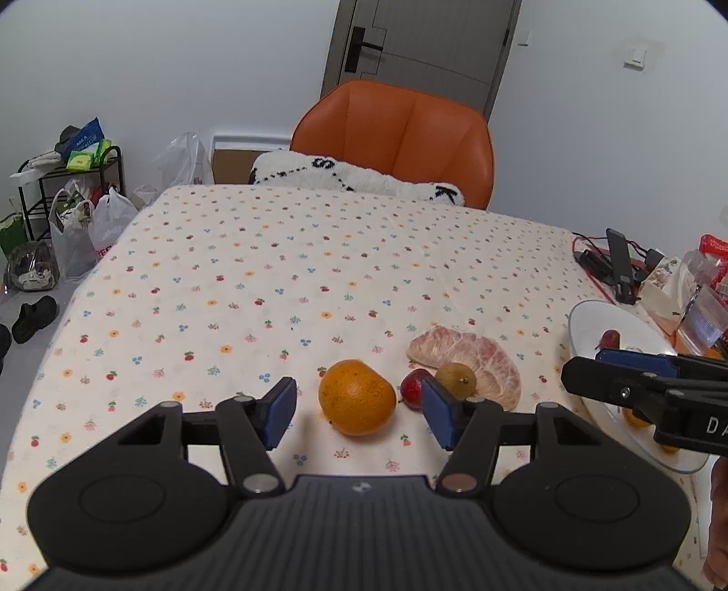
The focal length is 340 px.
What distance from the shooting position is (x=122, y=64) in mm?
990

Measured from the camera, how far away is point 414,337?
25.7 cm

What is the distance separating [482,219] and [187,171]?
1.281 meters

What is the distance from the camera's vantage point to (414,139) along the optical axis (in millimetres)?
741

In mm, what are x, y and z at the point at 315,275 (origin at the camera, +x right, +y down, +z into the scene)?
(-39, -25, 294)

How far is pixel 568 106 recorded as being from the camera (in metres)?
1.004

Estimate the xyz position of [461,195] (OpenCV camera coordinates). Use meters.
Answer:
(0.215, -0.233, 0.682)

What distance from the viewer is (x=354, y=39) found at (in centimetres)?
119.7

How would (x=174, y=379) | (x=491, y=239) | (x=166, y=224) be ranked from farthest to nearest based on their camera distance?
1. (x=491, y=239)
2. (x=166, y=224)
3. (x=174, y=379)

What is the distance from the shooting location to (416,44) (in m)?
1.247

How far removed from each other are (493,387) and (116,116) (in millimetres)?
1885

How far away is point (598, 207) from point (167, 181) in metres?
1.742

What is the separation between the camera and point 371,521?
0.163 ft

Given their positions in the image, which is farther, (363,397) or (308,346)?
(308,346)

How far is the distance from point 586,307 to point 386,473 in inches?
9.86

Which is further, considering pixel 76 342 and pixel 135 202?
pixel 135 202

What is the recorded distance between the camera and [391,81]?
4.478 feet

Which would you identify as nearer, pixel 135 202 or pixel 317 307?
pixel 317 307

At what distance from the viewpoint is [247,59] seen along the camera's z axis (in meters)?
1.181

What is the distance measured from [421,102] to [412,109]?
3.1 cm

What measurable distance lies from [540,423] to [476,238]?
0.384 m

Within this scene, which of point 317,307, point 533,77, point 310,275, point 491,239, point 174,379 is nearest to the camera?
point 174,379

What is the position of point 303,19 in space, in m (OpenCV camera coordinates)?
(-0.257, -1.276, 1.100)
